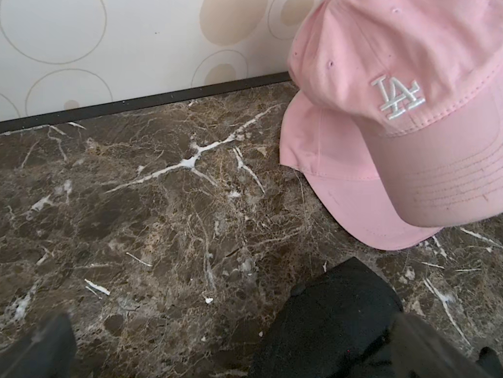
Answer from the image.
Q1. Tell me the sideways offset of the brim at (463,169) relative to the end effector. Use millimetres. Positive means right.
A1. 174

Q2. How far should I advance the hand so its fingertips are level with the brim at (463,169) (millimetres)?
A2. 147

